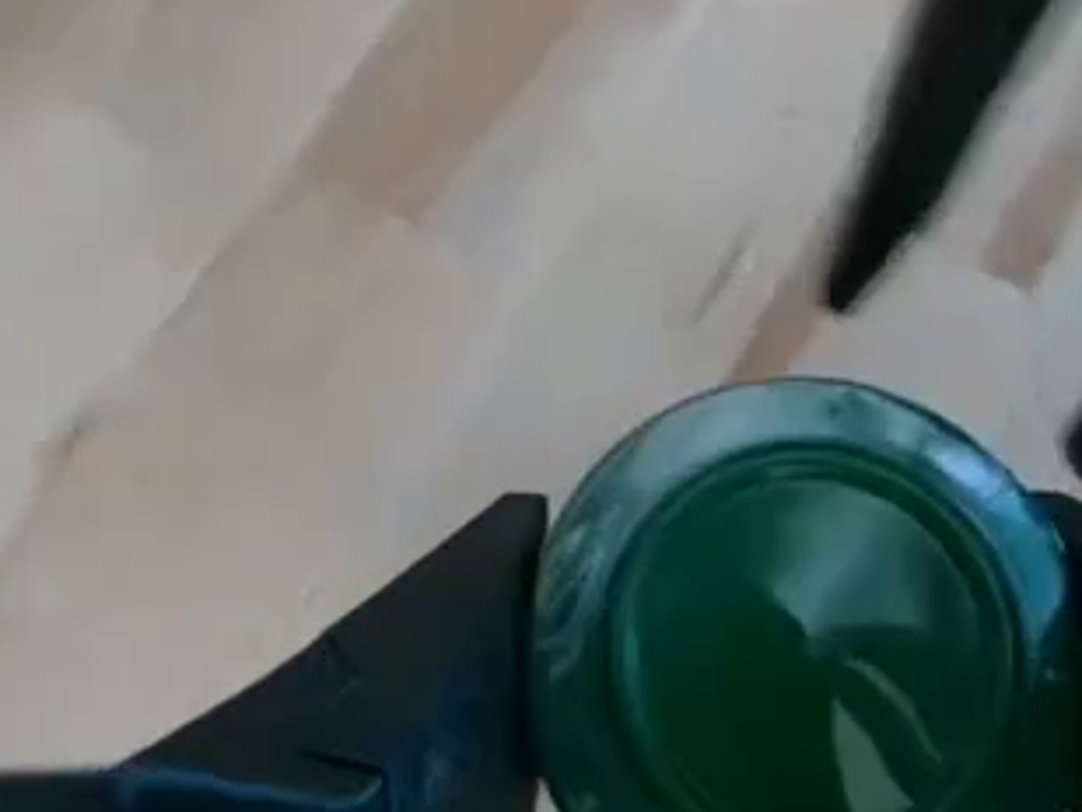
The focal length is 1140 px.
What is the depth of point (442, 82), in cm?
21.8
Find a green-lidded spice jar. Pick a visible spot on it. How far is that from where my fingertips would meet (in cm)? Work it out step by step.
Where the fingertips would meet: at (792, 543), depth ~ 10.9 cm
Green-lidded spice jar: at (807, 691), depth ~ 8.3 cm
Forward = object depth - fingertip depth = 8.3 - 10.9 = -2.6 cm
Right of the fingertips ~ -0.1 cm
Down from the fingertips ~ 0.6 cm
Total distance = sqrt(forward**2 + right**2 + down**2) = sqrt((-2.6)**2 + (-0.1)**2 + 0.6**2) = 2.7 cm
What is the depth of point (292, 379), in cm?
19.9
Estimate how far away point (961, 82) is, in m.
0.109
